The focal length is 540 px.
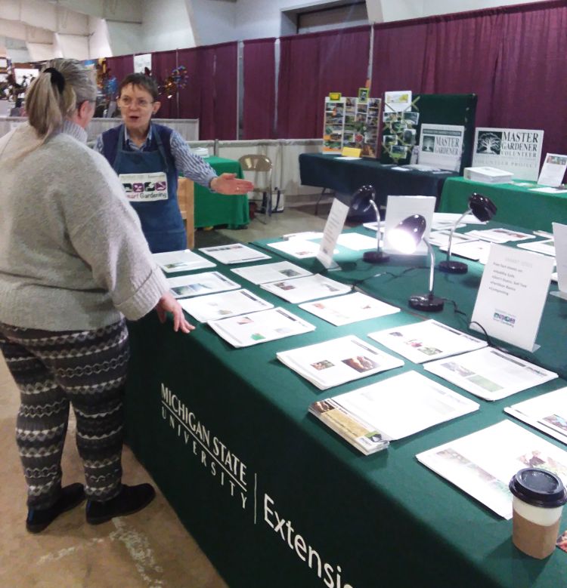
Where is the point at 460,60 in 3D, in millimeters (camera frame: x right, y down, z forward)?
(1793, -2372, 5531)

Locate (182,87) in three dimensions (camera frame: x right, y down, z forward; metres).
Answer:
(-1.81, -3.70, 9.77)

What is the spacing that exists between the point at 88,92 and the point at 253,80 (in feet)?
24.4

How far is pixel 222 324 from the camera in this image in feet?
4.93

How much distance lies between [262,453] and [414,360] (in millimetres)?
426

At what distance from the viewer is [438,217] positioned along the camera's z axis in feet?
9.73

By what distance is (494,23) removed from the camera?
16.9ft

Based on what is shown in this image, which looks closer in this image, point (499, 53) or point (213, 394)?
point (213, 394)

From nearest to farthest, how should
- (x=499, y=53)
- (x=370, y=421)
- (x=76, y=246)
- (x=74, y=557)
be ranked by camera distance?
(x=370, y=421) < (x=76, y=246) < (x=74, y=557) < (x=499, y=53)

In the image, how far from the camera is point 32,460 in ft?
5.29

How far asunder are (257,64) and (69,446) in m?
7.19

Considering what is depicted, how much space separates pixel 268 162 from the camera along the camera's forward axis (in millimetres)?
6117

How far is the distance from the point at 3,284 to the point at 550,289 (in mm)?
1701

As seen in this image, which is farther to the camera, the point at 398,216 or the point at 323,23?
the point at 323,23

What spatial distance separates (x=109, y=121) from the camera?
7.04 metres

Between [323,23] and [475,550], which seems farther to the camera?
[323,23]

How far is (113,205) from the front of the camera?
1271 mm

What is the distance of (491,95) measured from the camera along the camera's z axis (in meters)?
5.32

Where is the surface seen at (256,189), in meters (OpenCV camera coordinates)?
(-0.30, -1.17, 6.12)

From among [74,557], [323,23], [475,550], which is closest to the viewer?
[475,550]

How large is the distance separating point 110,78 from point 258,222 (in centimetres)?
596

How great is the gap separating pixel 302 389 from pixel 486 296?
0.61m

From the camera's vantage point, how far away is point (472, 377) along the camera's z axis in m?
1.23
